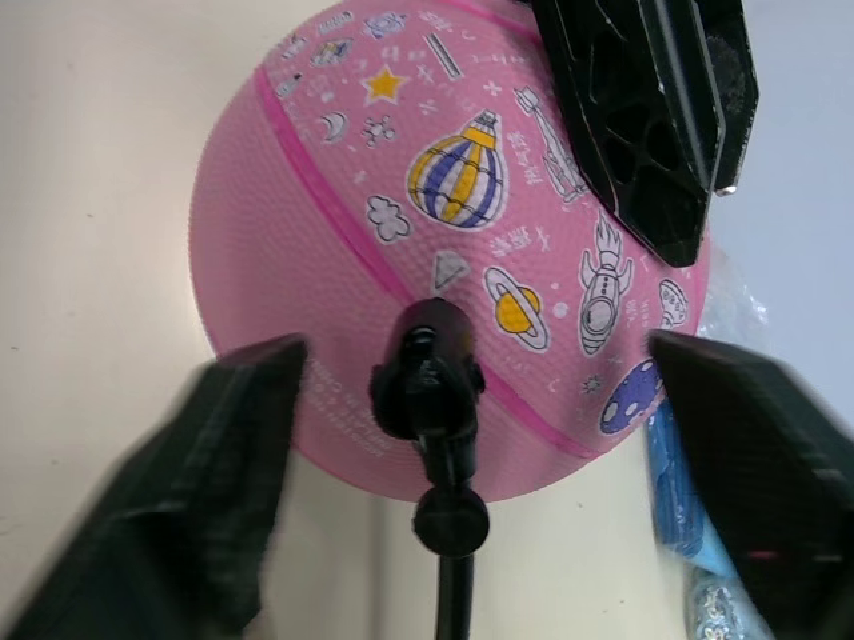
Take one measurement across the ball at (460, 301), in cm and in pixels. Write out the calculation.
Physical size ≈ 12.2 cm
Opposite edges: (275, 47), (581, 466)
Size in the image = sqrt((581 - 275)^2 + (466 - 47)^2) = 519 px
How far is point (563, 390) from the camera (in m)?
0.112
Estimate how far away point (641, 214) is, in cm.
10.7
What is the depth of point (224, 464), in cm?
6.4
